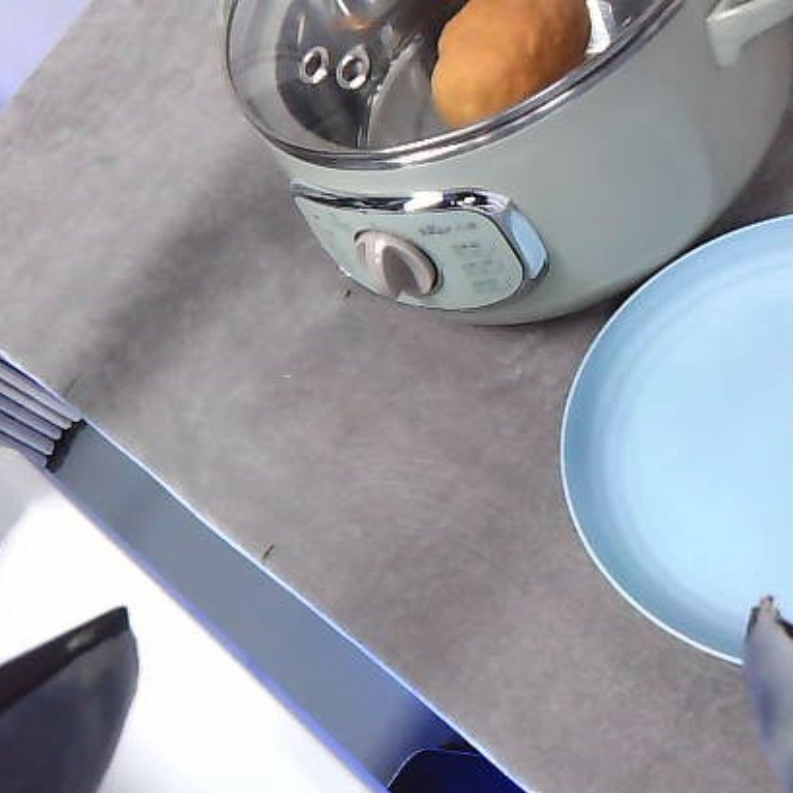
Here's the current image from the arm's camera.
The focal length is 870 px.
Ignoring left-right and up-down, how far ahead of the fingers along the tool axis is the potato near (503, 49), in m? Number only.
0.313
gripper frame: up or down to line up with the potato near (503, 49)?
up
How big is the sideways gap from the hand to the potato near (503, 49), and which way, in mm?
right by 27
